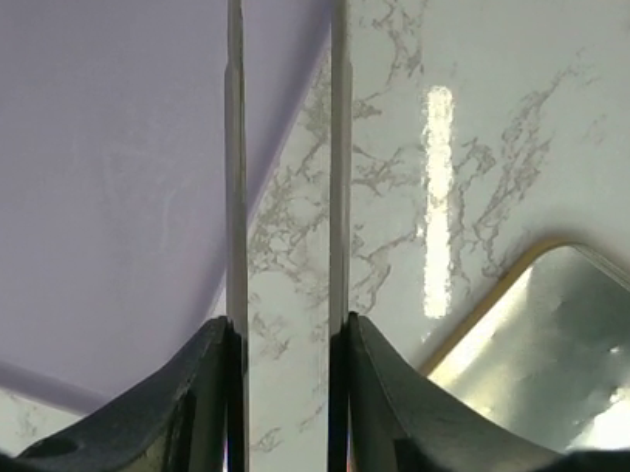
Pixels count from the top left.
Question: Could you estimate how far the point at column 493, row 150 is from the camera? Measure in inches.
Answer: 11.4 in.

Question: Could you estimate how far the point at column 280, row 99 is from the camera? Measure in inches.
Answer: 10.7 in.

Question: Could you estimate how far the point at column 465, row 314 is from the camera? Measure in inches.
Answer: 12.5 in.

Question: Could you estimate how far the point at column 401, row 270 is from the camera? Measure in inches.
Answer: 12.1 in.

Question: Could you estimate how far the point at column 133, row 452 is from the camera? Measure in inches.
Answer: 2.6 in.

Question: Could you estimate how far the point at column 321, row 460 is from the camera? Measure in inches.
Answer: 13.6 in.

